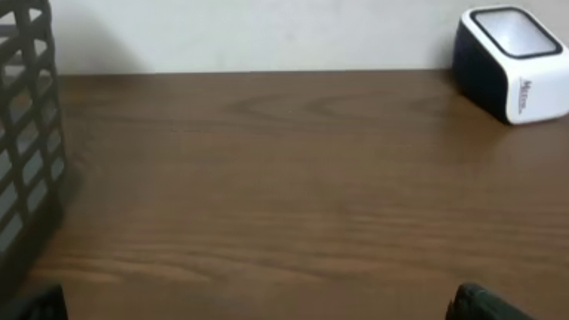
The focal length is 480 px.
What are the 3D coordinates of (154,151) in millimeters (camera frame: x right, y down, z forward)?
(-126, -8, 459)

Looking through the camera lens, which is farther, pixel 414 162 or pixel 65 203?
pixel 414 162

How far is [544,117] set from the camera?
50.2cm

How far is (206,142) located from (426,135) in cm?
21.7

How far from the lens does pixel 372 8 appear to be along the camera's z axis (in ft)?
1.89

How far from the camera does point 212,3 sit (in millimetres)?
564

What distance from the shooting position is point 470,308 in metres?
0.09

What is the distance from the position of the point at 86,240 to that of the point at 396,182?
0.26 m

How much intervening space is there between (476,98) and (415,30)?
0.384ft

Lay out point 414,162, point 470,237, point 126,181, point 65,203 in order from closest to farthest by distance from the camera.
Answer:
point 470,237
point 65,203
point 126,181
point 414,162

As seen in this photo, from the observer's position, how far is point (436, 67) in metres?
0.62

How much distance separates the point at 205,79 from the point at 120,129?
0.15 m

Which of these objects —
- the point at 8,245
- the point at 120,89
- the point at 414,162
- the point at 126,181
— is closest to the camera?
the point at 8,245

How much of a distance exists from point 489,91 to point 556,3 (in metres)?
0.18

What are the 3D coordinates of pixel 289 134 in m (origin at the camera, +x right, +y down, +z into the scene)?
(0.004, -0.027, 0.488)

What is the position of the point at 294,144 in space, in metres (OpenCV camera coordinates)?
(0.008, -0.016, 0.472)

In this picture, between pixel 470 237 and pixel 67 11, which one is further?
pixel 67 11

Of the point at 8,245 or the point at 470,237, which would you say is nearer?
the point at 8,245

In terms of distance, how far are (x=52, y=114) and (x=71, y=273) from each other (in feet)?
0.36

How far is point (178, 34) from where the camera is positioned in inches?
22.98

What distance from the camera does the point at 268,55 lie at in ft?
1.98

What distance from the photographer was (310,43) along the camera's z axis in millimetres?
596

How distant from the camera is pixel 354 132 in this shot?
1.612 ft
